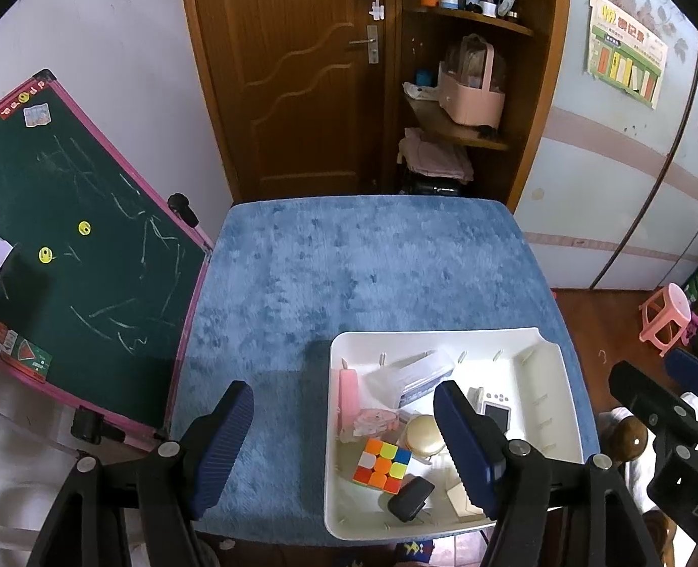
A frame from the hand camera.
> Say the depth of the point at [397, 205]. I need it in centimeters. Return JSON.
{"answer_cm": 64}
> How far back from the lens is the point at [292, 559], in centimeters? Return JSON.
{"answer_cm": 66}
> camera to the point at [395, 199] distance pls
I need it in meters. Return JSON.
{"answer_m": 0.66}
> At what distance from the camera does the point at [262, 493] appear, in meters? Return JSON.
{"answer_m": 0.31}
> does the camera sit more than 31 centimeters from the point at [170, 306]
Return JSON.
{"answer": true}
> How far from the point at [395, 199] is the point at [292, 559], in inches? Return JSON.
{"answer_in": 42}
